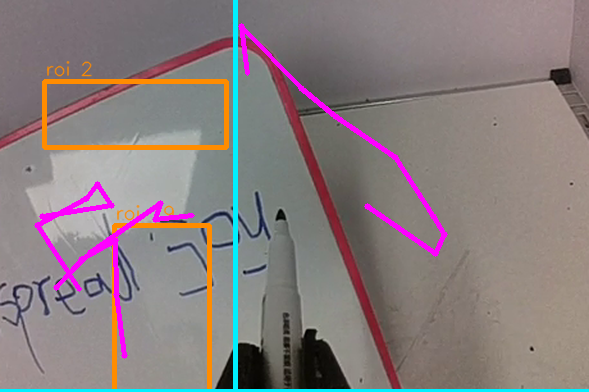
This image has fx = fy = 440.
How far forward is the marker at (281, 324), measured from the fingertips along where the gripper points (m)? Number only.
0.005
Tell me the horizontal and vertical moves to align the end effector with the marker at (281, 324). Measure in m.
0.002 left, 0.007 up
